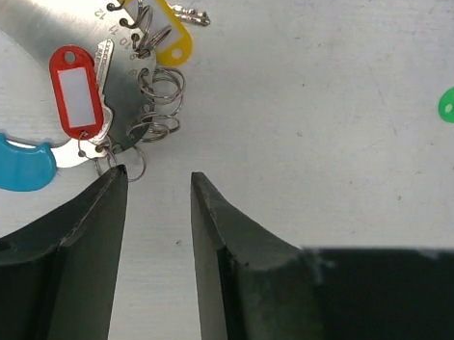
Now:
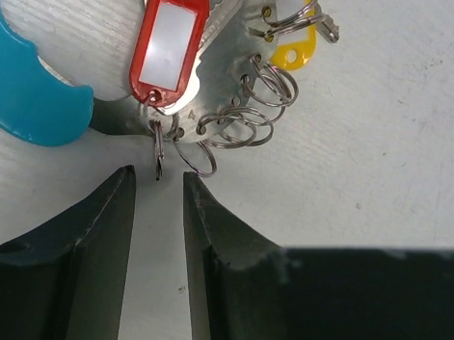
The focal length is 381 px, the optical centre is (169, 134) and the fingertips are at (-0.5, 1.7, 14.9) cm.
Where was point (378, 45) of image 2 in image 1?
[251, 5]
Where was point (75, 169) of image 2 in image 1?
[64, 193]
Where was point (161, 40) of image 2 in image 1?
[71, 96]
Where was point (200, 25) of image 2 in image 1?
[90, 74]
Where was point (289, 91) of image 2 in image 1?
[182, 81]
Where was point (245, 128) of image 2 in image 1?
[167, 120]
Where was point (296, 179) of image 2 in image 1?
[230, 136]
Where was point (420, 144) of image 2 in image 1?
[337, 61]
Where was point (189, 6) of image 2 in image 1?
[77, 65]
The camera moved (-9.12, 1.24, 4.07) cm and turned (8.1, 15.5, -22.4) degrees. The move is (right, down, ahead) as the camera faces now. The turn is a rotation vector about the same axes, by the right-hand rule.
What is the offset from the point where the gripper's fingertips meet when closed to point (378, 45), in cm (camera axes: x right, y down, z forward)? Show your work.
In image 1: (251, 5)
Lens distortion: small
With the camera's turn undone = (251, 5) rotated by (-8.1, -15.5, 22.4) degrees = (178, 84)
Shift in x = 178 - 378 = -200 px
Pixels from centre = 178 - 169 = 9 px
Depth = (focal length * move right - pixels from centre * move ahead) / shift = (381 * (-9.12) - 9 * 4.07) / (-200) = (-3474.72 - 36.63) / (-200) = -3511.35 / (-200) = 17.6 cm
Right of the camera: about 9.8 cm
Down from the camera: about -4.2 cm
Offset = (right, down, depth) - fingertips = (9.8, -4.2, 17.6) - (-0.5, 1.7, 14.9) = (10.3, -5.9, 2.7) cm
Between the fingers? no
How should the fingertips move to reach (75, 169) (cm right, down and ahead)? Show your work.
In image 1: (64, 193)
Lens distortion: small
With the camera's turn undone = (64, 193) rotated by (-8.1, -15.5, 22.4) degrees = (-91, 186)
Shift in x = -91 - 75 = -166 px
Pixels from centre = -91 - 169 = -260 px
Depth = (focal length * move right - pixels from centre * move ahead) / shift = (381 * (-9.12) - (-260) * 4.07) / (-166) = (-3474.72 - (-1058.2)) / (-166) = -2416.52 / (-166) = 14.6 cm
Right of the camera = (x - centre x) * depth / focal length = (75 - 169) * 14.6 / 381 = -3.6 cm
Down from the camera = (y - centre y) * depth / focal length = (169 - 134) * 14.6 / 381 = 1.3 cm
Offset = (right, down, depth) - fingertips = (-3.6, 1.3, 14.6) - (-0.5, 1.7, 14.9) = (-3.1, -0.4, -0.3) cm
Between the fingers? maybe
